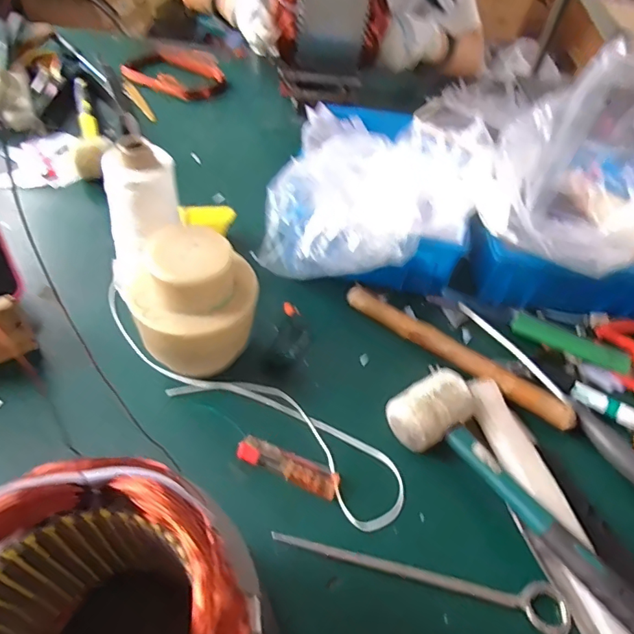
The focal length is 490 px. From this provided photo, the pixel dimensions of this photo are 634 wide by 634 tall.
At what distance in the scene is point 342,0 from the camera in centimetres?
78.9

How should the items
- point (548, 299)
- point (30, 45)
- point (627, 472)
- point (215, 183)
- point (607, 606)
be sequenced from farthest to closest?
point (30, 45), point (215, 183), point (548, 299), point (627, 472), point (607, 606)

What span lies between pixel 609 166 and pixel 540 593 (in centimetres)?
47.1

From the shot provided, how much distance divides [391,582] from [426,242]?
1.045ft

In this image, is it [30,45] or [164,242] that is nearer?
[164,242]

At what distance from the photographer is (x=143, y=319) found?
40.8cm

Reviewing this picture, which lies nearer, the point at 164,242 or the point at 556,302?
the point at 164,242

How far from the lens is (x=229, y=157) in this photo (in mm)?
741

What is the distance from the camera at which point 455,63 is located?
3.085 feet

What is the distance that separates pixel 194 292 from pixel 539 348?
14.62 inches

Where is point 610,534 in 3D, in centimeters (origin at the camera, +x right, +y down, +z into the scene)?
(23.4, 17.3, 40.1)

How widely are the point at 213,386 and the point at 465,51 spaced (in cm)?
83.7

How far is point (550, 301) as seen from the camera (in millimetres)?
561

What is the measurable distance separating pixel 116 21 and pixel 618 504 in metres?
1.703

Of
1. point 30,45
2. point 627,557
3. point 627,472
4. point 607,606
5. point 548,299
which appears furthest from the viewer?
point 30,45

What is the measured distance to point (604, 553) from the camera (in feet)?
1.279

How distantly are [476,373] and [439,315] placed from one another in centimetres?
9.7

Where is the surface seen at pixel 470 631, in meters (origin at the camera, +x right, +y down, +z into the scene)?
(0.111, 0.228, 0.362)

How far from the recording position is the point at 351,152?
569 mm

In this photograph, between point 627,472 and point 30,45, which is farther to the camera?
point 30,45

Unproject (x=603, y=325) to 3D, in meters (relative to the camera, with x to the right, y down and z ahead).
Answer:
(0.318, 0.009, 0.556)

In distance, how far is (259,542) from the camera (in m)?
0.380

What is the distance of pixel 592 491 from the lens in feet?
1.396
